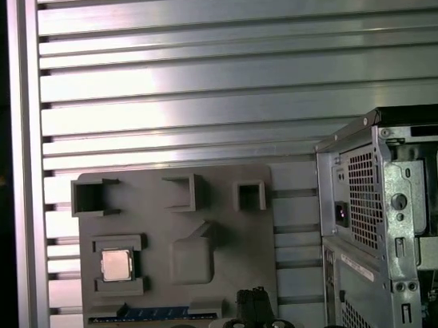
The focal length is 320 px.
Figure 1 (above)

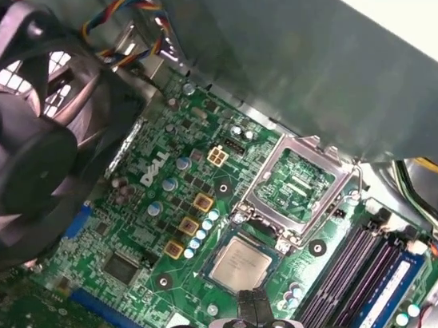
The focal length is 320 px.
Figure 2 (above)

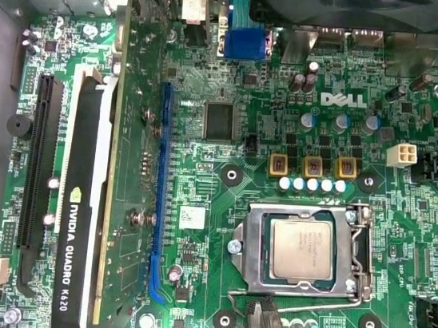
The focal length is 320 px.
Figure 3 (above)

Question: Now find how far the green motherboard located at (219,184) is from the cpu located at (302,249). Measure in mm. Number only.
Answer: 55

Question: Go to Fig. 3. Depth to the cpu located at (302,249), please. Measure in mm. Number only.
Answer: 162

